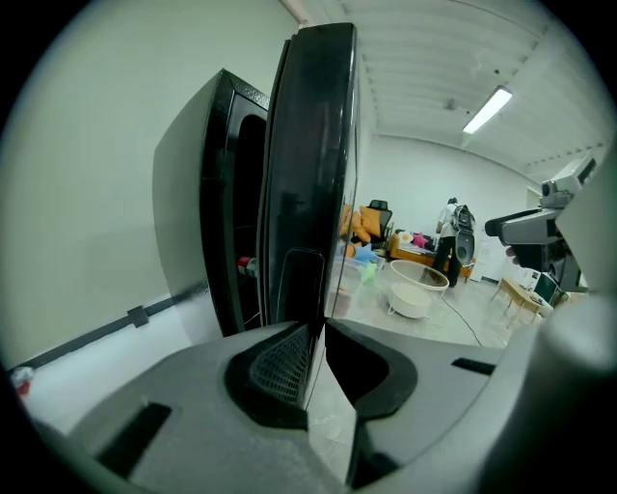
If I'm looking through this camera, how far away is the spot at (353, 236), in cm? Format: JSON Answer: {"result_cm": 228.9}
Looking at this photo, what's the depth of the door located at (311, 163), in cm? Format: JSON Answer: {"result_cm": 9.5}
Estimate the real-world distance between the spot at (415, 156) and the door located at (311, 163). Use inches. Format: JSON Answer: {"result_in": 143.7}
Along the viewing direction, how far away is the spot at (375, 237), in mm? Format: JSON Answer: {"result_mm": 2311}
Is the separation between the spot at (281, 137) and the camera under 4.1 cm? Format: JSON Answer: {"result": false}
